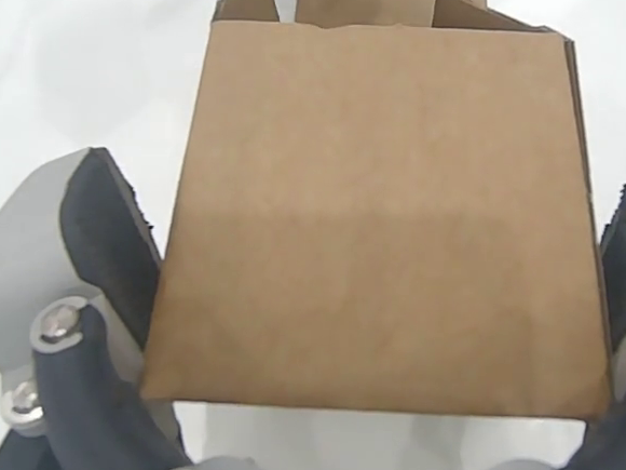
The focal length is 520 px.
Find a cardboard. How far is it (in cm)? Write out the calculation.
Location: (382, 233)
Edges: (181, 169), (589, 189)
Apparent size = √((589 - 181)² + (189 - 169)²) = 408 px
Real size ≈ 8.1 cm
Depth = focal length × real size / apparent size = 520 × 8.1 / 408 = 10.3 cm
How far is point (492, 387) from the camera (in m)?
0.09
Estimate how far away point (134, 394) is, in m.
0.08
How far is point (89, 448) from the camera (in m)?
0.07
